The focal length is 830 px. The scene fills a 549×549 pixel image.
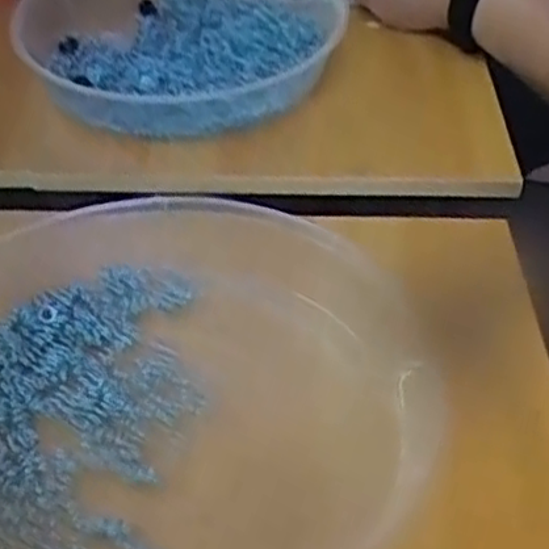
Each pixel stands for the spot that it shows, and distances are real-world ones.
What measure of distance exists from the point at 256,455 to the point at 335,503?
0.038 m

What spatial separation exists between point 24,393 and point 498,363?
21.5cm

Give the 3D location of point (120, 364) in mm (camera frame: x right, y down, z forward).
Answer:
(-71, 41, 375)

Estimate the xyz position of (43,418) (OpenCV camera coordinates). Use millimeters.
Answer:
(-99, 62, 348)

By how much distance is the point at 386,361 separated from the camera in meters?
0.385

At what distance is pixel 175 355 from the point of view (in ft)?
1.254

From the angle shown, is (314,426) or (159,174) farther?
(159,174)

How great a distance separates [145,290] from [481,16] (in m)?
0.318

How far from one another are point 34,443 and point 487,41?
0.419 metres

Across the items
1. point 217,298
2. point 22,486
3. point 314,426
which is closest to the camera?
point 22,486

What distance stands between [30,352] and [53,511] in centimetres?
8.9

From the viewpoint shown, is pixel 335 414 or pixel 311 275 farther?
pixel 311 275

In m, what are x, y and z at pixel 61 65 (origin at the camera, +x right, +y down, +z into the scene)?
(-0.150, -0.147, 0.589)

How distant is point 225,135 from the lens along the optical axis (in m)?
0.532

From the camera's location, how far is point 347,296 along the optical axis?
0.400m

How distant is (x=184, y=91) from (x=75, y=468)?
0.913ft

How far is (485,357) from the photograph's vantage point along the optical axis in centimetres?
38.6

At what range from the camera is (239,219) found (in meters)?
0.423

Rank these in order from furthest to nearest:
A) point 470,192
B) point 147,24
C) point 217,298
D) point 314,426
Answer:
1. point 147,24
2. point 470,192
3. point 217,298
4. point 314,426

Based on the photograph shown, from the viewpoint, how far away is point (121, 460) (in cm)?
33.2

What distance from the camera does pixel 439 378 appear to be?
1.236 feet

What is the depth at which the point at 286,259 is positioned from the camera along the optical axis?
422 millimetres
